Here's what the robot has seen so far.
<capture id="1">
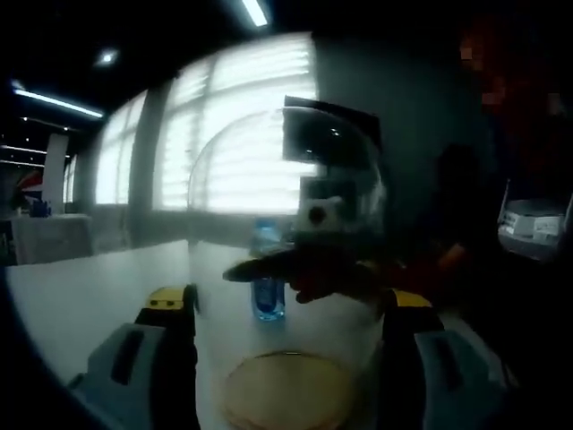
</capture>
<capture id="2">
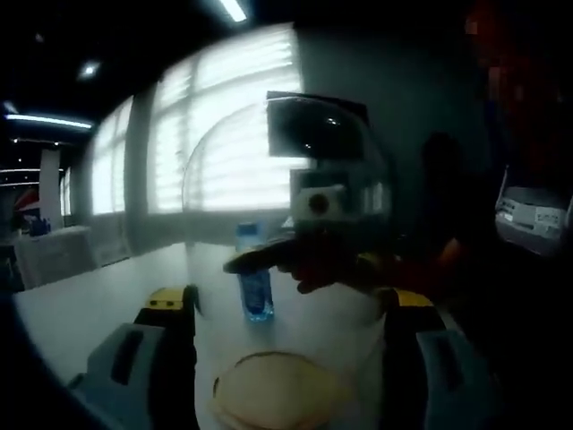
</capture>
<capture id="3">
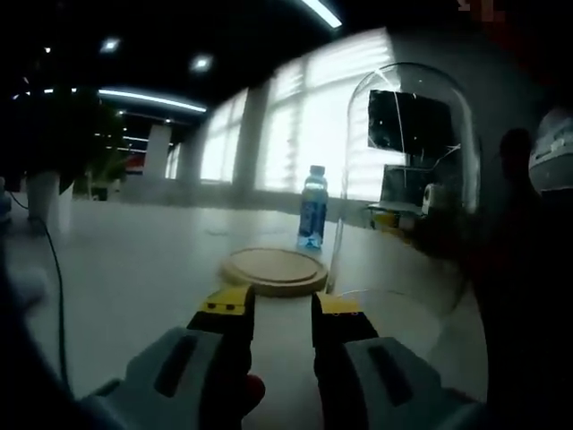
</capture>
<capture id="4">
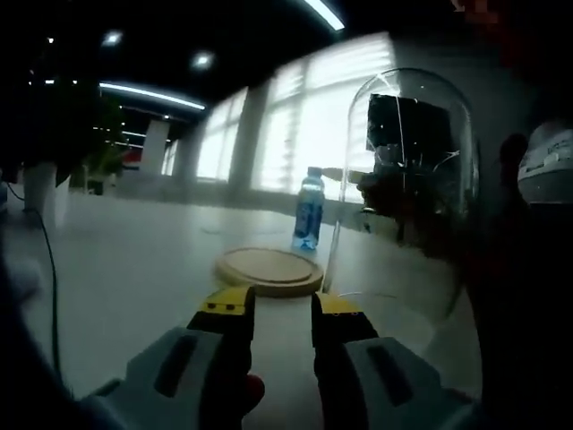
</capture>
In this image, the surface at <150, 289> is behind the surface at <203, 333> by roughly 10cm.
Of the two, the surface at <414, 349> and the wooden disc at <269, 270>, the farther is the wooden disc at <269, 270>.
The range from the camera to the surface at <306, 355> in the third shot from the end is 25cm.
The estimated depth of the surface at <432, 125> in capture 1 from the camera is 101cm.
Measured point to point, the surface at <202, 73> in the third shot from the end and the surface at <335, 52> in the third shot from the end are 129cm apart.
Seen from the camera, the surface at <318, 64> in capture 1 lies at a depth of 128cm.
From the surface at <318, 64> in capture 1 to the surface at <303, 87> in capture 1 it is 29cm.
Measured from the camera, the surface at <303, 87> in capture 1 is 130cm away.
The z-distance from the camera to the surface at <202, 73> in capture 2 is 140cm.
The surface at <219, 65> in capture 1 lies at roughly 149cm from the camera.
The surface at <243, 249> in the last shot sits 35cm from the camera.
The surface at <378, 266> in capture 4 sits 40cm from the camera.
